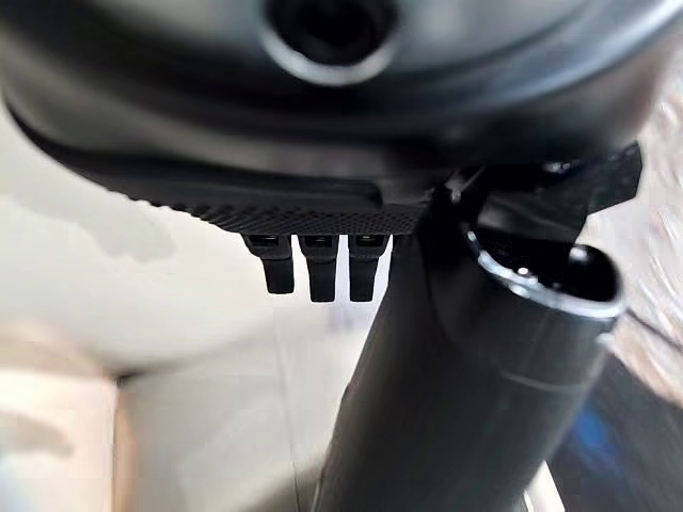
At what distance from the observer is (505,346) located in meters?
0.063

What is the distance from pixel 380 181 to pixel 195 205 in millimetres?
37

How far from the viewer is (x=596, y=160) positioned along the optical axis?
0.185 ft

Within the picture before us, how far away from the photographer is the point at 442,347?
70 mm

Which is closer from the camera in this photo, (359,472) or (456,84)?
(456,84)

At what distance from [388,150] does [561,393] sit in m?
0.060

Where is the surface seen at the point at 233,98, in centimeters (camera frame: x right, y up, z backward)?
(-1.9, 2.6, -5.0)

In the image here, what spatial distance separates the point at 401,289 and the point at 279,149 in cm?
4.1

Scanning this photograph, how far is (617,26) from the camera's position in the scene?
0.128 ft

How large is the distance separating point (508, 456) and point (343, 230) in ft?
0.223

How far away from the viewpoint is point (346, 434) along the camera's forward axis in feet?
0.315

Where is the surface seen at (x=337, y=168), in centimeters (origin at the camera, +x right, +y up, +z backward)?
(-0.3, 1.8, -5.8)

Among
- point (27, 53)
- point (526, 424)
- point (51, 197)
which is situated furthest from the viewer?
point (51, 197)

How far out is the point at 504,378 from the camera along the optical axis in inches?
2.61

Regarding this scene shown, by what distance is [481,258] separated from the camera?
2.44 inches

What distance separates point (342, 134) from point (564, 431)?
3.25 inches

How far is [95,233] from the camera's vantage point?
22.4 cm

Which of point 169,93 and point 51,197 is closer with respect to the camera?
point 169,93

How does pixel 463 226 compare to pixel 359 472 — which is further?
pixel 359 472

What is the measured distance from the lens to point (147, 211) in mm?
231

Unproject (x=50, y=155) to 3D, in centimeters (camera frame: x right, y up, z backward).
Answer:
(-5.5, 2.1, -5.8)

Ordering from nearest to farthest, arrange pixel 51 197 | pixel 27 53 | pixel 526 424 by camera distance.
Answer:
1. pixel 27 53
2. pixel 526 424
3. pixel 51 197
